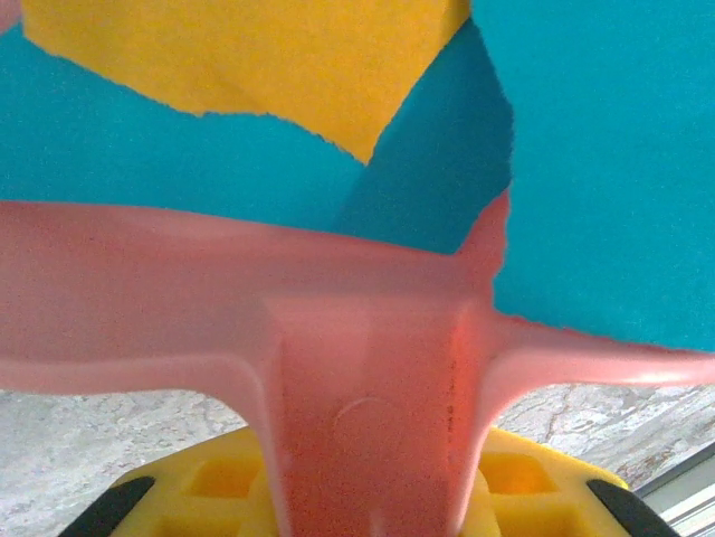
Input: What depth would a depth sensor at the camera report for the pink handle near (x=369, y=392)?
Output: 5.7 cm.
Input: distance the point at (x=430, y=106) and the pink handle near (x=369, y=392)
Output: 4.1 cm.
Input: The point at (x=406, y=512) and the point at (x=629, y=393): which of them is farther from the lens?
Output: The point at (x=629, y=393).
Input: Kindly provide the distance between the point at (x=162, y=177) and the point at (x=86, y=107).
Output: 1.4 cm.
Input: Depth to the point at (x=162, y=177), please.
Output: 6.8 cm.
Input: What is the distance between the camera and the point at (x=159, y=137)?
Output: 6.7 cm.
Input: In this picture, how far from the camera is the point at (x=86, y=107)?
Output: 6.5 cm.
